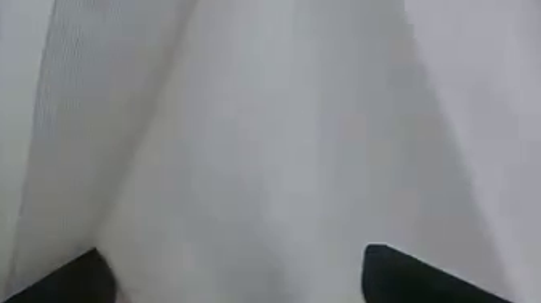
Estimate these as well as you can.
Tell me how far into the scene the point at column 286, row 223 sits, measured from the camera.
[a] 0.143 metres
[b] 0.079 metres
[a] 0.143 metres

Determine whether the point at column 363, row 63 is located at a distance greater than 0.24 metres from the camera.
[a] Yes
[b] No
[b] No

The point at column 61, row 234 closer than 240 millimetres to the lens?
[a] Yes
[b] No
[a] Yes

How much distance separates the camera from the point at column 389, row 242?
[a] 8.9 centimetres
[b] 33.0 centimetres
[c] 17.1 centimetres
[c] 17.1 centimetres

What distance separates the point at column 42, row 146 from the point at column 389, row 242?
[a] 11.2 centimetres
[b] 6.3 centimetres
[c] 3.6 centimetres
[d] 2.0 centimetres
[a] 11.2 centimetres

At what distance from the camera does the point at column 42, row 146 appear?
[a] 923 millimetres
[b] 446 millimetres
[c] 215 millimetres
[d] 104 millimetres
[d] 104 millimetres

